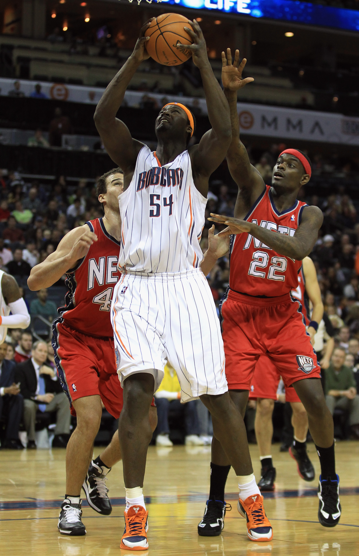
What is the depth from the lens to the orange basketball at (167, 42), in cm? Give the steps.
Opposite edges: (169, 13), (169, 65)
True span parallel to the image plane ≈ 28.5 cm
Span in pixels = 65 - 13 = 52 px
Focal length ≈ 680 px
Distance from the camera = focal length × true span / span in pixels = 680 × 28.5 / 52 = 372.7 cm
